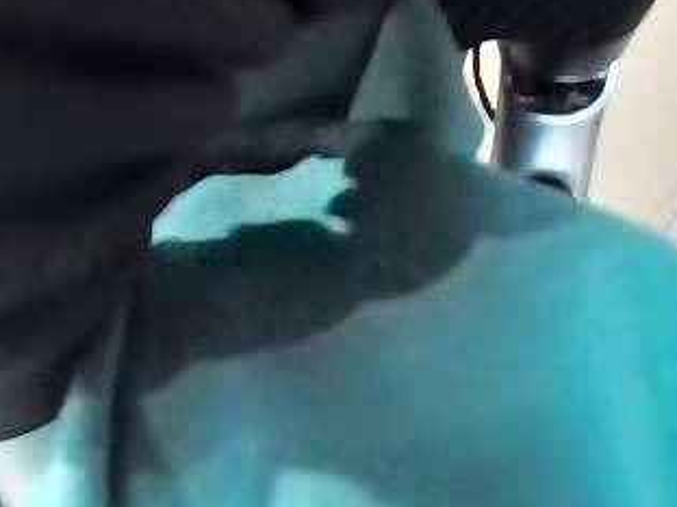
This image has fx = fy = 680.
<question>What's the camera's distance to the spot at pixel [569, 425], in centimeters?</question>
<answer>Estimated at 9 cm.</answer>
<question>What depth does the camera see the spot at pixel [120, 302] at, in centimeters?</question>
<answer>It's 8 cm away.</answer>
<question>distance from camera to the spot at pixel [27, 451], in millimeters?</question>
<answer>Looks like 77 mm.</answer>
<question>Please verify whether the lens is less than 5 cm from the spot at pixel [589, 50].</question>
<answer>Nope.</answer>
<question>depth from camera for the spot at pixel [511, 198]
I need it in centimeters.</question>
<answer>It's about 9 cm away.</answer>
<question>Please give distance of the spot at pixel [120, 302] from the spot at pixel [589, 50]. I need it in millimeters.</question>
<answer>Around 65 mm, point to point.</answer>
